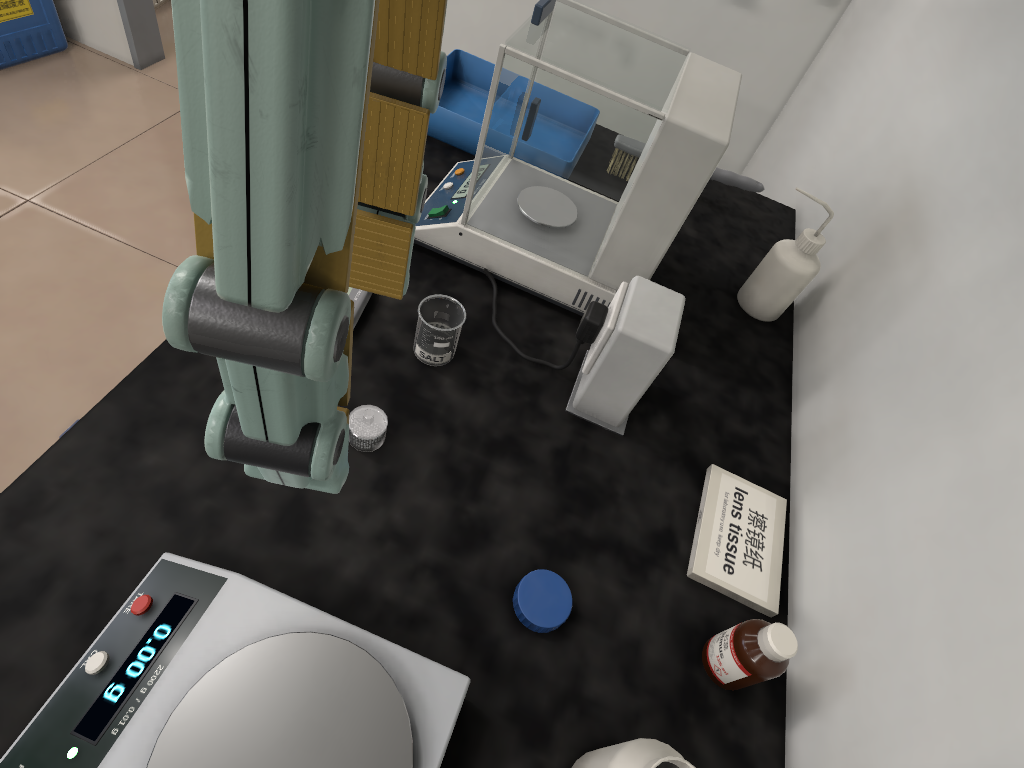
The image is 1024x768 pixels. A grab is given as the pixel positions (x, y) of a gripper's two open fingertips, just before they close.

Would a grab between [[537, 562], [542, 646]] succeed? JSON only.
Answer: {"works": true}

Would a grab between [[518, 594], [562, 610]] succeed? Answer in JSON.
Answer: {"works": false, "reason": "too_narrow"}

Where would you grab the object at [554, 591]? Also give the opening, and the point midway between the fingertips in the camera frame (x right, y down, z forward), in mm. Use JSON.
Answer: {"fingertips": [[513, 572], [568, 633]], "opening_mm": 76, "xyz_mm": [28, 213, 562]}

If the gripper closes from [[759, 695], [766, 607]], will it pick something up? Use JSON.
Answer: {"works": true}

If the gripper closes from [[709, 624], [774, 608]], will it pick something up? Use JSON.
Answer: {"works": false, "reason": "slips"}

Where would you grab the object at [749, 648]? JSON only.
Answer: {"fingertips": [[737, 616], [785, 681]]}

